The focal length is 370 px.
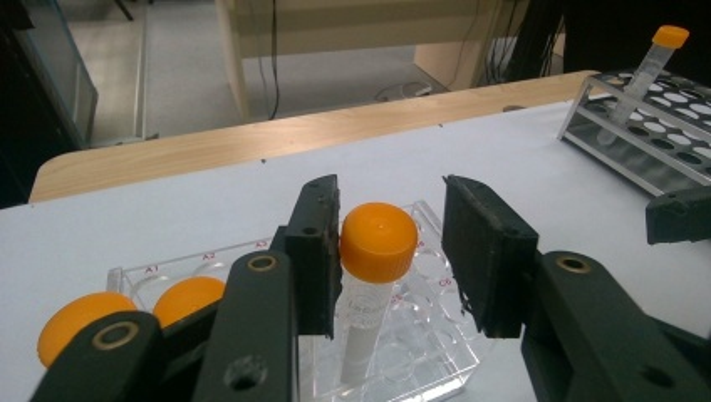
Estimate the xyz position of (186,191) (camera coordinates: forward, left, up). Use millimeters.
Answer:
(303, 140, 8)

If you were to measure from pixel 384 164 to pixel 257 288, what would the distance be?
29.1cm

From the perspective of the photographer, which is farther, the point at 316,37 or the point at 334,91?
the point at 334,91

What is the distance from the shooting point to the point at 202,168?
0.360 meters

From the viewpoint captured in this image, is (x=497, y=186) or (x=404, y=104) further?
(x=404, y=104)

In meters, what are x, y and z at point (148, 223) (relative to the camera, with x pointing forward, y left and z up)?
(0.274, 0.156, -0.017)

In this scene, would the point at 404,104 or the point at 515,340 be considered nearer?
the point at 515,340

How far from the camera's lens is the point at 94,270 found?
239 mm

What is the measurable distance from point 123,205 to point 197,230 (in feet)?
0.228

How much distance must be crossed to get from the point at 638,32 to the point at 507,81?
47.5 centimetres

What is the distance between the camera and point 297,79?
2.105m

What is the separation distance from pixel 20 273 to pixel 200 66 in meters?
2.244

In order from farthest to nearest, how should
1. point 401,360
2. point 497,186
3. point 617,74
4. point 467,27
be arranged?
point 467,27
point 617,74
point 497,186
point 401,360

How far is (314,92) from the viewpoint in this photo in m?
1.987

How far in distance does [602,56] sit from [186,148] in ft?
4.512

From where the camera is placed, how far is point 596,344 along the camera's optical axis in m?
0.052

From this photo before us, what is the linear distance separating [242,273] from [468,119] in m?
0.399

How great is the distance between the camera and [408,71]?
2255 millimetres

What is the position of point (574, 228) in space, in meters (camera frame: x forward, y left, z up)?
(0.298, -0.181, -0.023)

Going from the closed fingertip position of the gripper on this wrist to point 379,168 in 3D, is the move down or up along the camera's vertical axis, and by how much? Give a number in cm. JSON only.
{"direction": "up", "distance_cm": 3.3}

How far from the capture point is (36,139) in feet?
3.618

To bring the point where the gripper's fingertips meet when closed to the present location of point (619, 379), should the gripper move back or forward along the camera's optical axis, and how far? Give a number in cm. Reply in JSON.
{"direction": "back", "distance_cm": 6.5}

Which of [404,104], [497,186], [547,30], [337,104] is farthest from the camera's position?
[337,104]

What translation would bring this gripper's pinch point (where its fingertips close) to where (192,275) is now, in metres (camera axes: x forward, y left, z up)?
(0.047, 0.081, -0.031)

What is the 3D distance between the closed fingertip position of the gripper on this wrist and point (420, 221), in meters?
0.085

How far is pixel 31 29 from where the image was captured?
3.511ft

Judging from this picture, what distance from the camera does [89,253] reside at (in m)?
0.249
